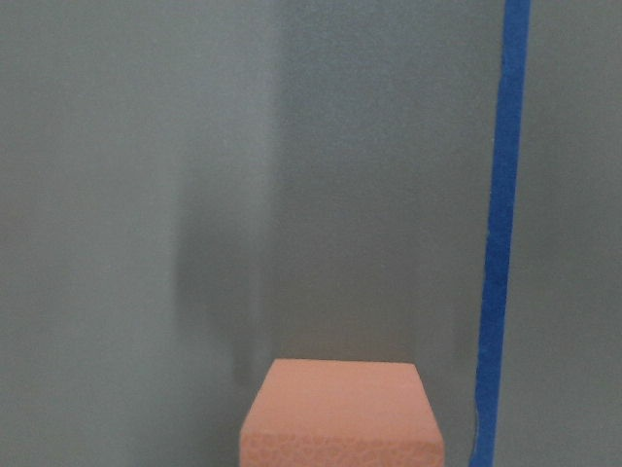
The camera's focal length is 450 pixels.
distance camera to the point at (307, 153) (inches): 7.6
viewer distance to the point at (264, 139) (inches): 7.6
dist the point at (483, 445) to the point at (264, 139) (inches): 6.4
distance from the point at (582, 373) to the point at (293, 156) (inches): 6.1
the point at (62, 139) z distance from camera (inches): 7.8
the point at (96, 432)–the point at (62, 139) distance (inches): 5.3
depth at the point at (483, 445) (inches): 7.7
